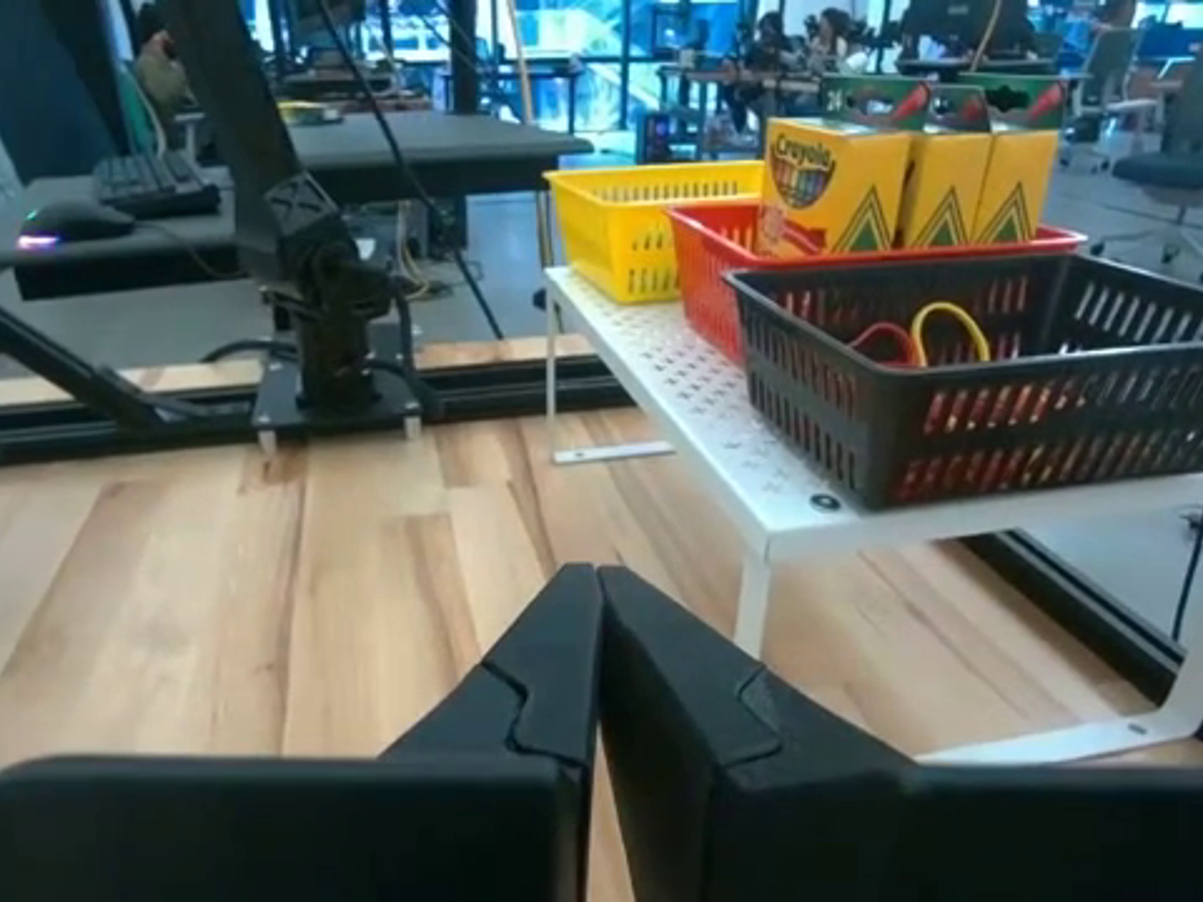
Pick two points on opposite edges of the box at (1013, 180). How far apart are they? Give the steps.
Physical size ≈ 6.7 cm
Edges: (1013, 76), (1013, 241)
Size in pixels = 241 - 76 = 165 px
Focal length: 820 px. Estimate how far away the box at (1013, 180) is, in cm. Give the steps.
Distance from the camera = focal length × physical size / size in pixels = 820 × 6.7 / 165 = 33.3 cm
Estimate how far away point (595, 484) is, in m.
0.549
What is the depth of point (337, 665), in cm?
39.6
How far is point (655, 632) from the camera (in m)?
0.083
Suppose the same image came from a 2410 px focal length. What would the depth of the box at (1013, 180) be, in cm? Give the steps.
Distance from the camera = focal length × physical size / size in pixels = 2410 × 6.7 / 165 = 97.9 cm
